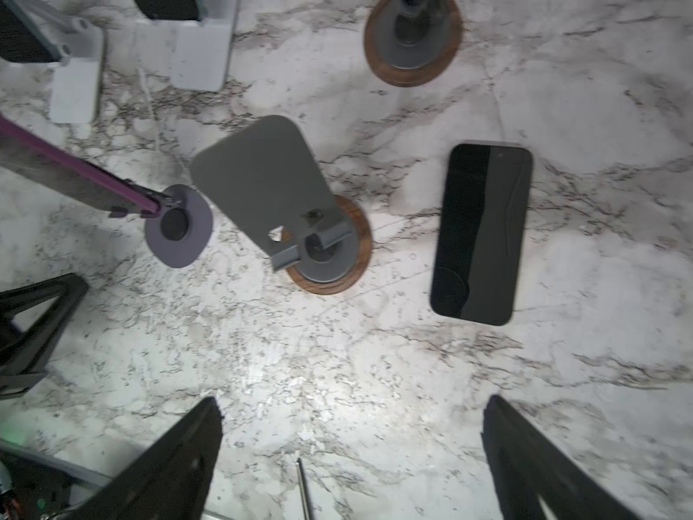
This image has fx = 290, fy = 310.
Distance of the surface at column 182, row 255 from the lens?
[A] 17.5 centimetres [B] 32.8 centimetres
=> B
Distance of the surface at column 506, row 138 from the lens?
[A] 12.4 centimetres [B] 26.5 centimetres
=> B
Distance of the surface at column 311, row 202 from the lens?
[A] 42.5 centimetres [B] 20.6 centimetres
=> B
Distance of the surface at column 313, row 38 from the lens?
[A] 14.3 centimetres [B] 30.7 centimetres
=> B
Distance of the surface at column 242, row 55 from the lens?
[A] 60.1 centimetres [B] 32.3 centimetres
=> B
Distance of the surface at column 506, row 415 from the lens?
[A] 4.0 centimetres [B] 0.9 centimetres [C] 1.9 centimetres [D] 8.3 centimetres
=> D
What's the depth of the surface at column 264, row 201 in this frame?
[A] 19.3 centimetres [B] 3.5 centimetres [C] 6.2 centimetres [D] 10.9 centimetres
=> A
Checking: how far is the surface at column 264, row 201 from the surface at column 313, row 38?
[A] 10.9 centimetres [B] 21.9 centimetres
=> B
